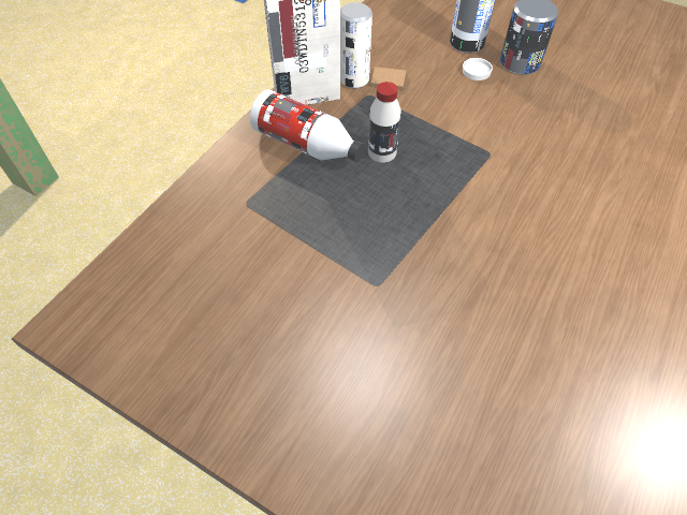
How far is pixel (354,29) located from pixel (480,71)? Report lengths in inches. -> 10
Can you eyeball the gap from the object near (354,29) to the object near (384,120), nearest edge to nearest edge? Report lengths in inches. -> 5
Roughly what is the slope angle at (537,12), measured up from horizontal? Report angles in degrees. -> 1
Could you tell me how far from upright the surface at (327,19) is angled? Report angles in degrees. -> 0
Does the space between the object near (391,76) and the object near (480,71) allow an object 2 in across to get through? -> Yes.
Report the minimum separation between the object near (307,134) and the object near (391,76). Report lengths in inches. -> 6
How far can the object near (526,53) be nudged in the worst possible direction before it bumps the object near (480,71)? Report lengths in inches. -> 1
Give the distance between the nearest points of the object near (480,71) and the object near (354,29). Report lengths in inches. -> 7
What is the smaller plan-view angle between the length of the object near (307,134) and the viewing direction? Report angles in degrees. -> 58
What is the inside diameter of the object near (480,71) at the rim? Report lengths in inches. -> 2
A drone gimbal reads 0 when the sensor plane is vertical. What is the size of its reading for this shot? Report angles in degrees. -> 55
